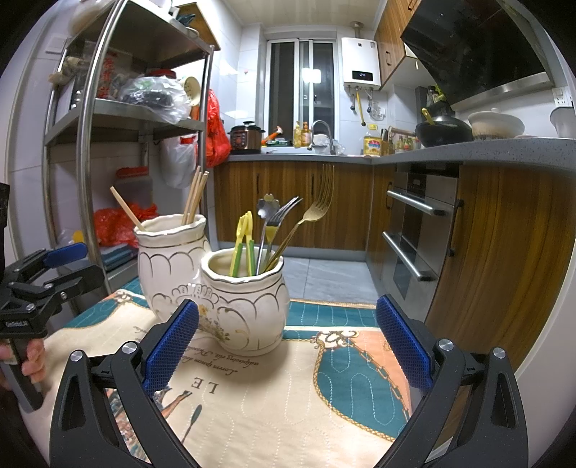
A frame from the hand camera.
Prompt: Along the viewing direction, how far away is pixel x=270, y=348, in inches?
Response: Estimated at 8.5 inches.

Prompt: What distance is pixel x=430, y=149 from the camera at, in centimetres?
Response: Around 53.4 centimetres.

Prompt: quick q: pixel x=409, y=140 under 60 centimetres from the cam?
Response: No.

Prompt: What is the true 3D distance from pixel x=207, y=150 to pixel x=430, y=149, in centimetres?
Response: Around 126.9 centimetres, point to point.

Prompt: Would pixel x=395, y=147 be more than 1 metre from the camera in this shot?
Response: Yes.

